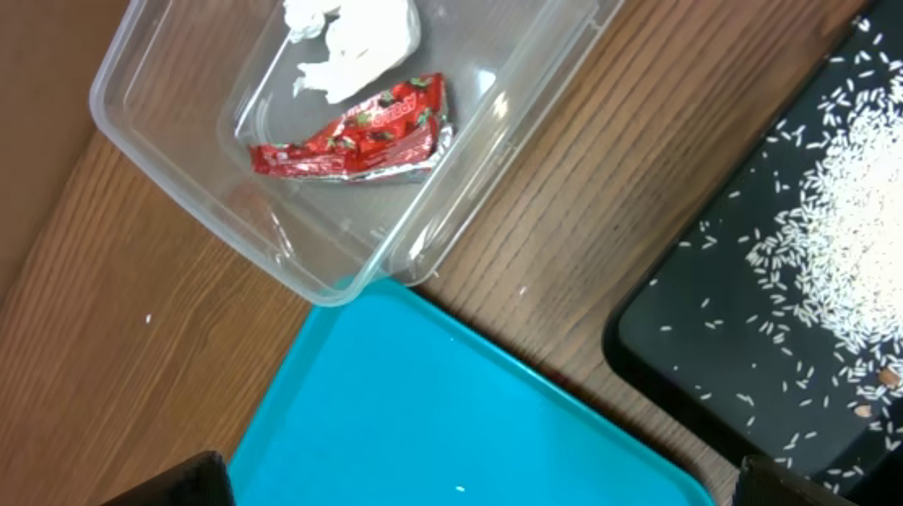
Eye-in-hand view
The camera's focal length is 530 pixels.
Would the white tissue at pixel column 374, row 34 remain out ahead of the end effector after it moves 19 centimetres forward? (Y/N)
Y.
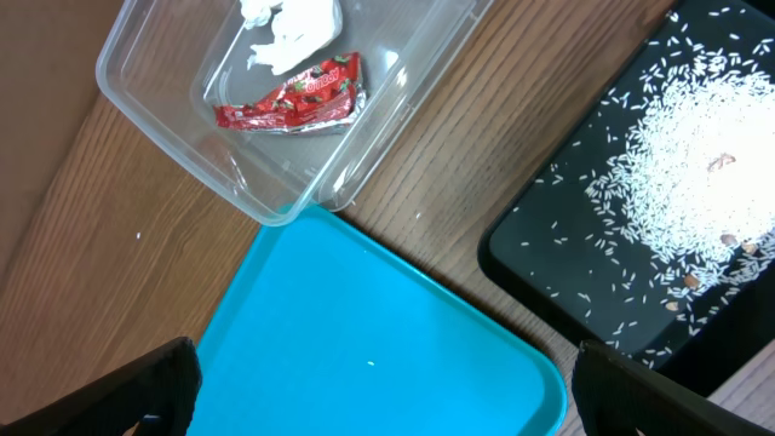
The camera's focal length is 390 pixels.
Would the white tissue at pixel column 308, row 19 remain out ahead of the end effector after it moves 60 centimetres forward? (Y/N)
N.
